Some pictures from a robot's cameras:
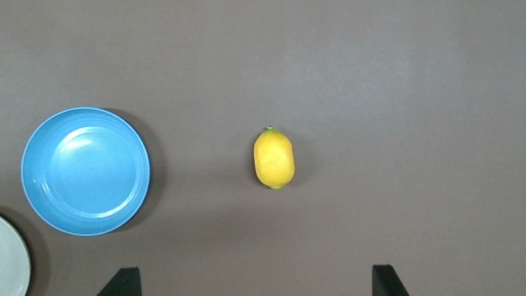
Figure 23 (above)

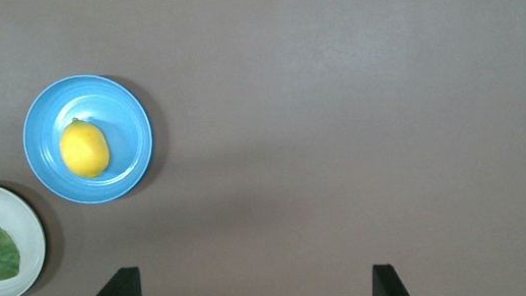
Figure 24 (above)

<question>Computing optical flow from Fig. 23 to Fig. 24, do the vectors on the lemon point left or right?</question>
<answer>left</answer>
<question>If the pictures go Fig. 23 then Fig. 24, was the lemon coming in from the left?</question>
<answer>no</answer>
